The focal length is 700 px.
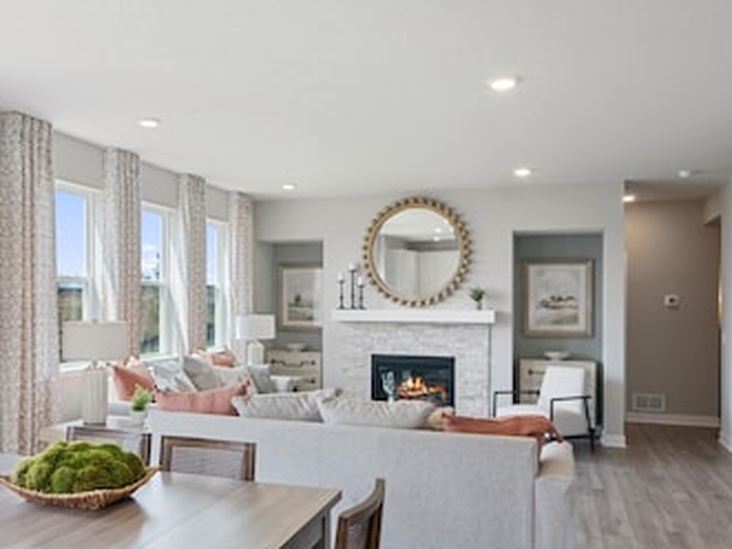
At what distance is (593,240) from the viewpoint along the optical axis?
27.0 feet

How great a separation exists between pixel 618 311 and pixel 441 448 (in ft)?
15.9

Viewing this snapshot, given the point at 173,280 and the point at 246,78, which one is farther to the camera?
the point at 173,280

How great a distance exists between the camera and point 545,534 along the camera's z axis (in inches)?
126

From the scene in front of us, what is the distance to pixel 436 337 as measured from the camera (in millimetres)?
7982

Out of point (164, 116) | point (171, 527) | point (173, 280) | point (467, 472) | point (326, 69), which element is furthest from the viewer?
point (173, 280)

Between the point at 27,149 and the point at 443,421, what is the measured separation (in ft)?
11.0

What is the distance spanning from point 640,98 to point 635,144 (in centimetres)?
137

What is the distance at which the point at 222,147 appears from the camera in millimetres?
5793

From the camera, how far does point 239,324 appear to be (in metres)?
7.39

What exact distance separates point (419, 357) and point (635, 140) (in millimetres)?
3353

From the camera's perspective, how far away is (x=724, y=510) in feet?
16.8

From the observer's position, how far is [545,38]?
357 centimetres

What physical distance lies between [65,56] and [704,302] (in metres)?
7.71

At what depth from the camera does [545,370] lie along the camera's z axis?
7.63 m

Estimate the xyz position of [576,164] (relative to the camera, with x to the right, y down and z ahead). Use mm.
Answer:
(1870, -981, 6697)

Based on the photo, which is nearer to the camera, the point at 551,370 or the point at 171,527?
the point at 171,527

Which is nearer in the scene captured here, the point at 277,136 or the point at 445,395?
the point at 277,136

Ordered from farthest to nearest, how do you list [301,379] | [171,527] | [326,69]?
1. [301,379]
2. [326,69]
3. [171,527]

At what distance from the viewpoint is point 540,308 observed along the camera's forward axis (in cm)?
818

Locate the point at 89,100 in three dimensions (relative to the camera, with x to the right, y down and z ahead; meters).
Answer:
(-1.79, -1.12, 4.39)

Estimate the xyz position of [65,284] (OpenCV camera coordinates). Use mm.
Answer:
(-2381, 78, 5300)

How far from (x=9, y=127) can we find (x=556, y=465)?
13.1 ft
